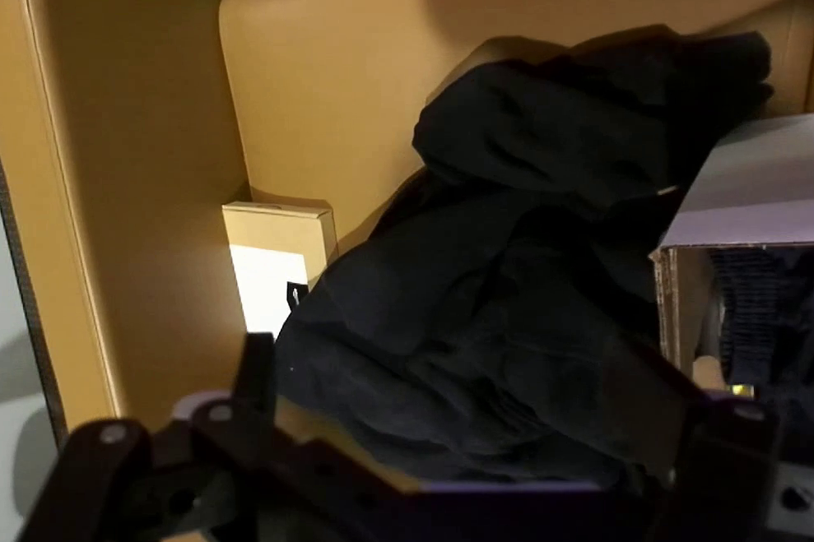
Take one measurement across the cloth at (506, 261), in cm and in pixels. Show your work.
Actual size ≈ 40.7 cm
Edge pixels: (428, 478), (582, 55)
Size in the image = √((582 - 428)² + (478 - 55)²) = 450 px
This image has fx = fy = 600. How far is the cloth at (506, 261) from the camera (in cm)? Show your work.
Distance from the camera = focal length × actual size / size in the image = 600 × 40.7 / 450 = 54.3 cm
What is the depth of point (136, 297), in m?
0.652
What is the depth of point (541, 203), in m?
0.489
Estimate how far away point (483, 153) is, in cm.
49.9
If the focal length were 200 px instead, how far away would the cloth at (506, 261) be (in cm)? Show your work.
Distance from the camera = focal length × actual size / size in the image = 200 × 40.7 / 450 = 18.1 cm
